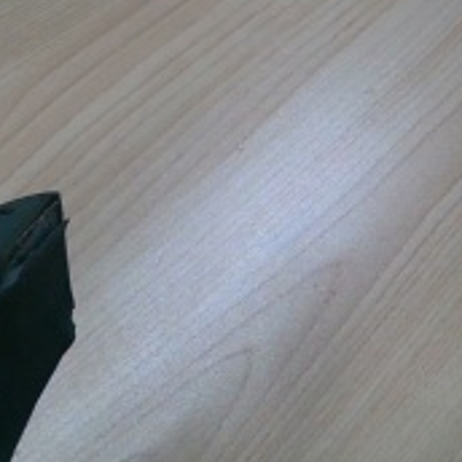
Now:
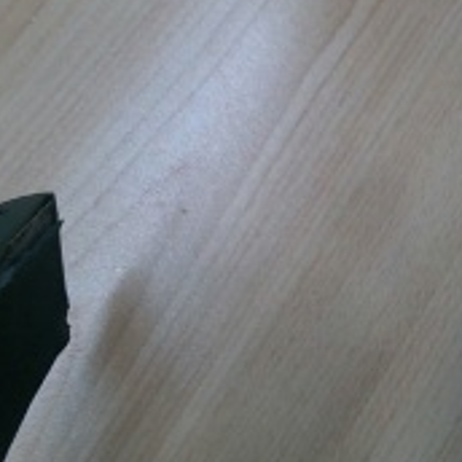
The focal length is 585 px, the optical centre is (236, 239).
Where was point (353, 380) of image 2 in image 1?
[449, 433]
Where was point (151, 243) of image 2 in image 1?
[309, 310]
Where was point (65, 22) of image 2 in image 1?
[263, 150]
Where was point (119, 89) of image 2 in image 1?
[296, 201]
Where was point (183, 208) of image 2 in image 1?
[335, 289]
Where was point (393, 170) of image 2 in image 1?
out of view
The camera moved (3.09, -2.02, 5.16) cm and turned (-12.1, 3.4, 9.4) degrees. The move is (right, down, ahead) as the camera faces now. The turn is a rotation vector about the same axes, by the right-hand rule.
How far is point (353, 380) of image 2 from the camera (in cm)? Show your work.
In image 1: (449, 433)
Lens distortion: small
Corrected for the turn = (449, 433) rotated by (12.1, -3.4, -9.4) degrees = (420, 269)
Shift in y = 269 - 380 = -111 px
Pixels from centre = 269 - 239 = 30 px
Depth = (focal length · move down - pixels from centre · move ahead) / shift = (585 · (-2.02) - 30 · 5.16) / (-111) = (-1181.7 - 154.8) / (-111) = -1336.5 / (-111) = 12.0 cm
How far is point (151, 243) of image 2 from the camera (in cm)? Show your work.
In image 1: (309, 310)
Lens distortion: small
Corrected for the turn = (309, 310) rotated by (12.1, -3.4, -9.4) degrees = (274, 176)
Shift in x = 274 - 151 = 123 px
Pixels from centre = 274 - 236 = 38 px
Depth = (focal length · move right - pixels from centre · move ahead) / shift = (585 · 3.09 - 38 · 5.16) / 123 = (1807.65 - 196.08) / 123 = 1611.57 / 123 = 13.1 cm
